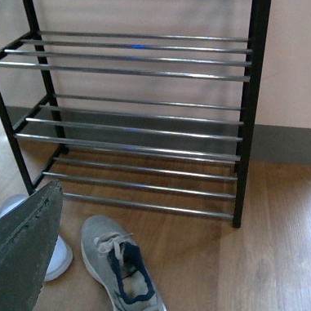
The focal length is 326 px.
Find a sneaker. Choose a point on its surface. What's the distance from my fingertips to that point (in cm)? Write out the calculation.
Where the fingertips would meet: at (196, 191), depth ≈ 10.0 cm
Sneaker: at (117, 271), depth ≈ 59.9 cm
Forward = object depth − fingertip depth = 59.9 − 10.0 = 49.9 cm
Right of the fingertips ≈ -10.6 cm
Down from the fingertips ≈ 26.0 cm
Straight-line distance = √(forward² + right² + down²) = √(49.9² + (-10.6)² + 26.0²) = 57.3 cm
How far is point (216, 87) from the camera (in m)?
0.787
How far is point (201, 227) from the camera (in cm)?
73.6
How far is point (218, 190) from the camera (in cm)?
81.9
